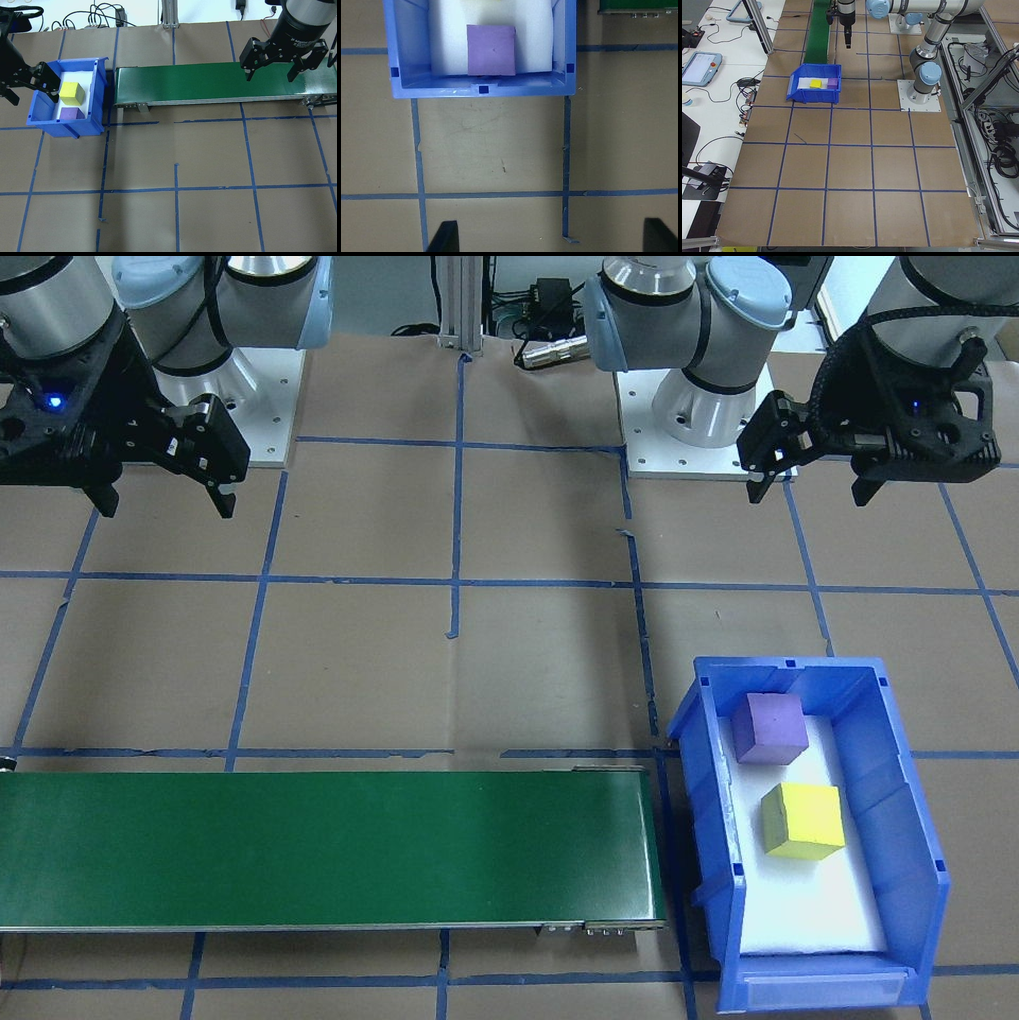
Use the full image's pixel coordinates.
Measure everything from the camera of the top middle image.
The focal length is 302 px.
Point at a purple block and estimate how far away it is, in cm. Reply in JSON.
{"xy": [491, 49], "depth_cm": 39.1}
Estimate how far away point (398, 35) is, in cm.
33.0
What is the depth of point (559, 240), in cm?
53.0
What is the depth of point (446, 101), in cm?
47.7
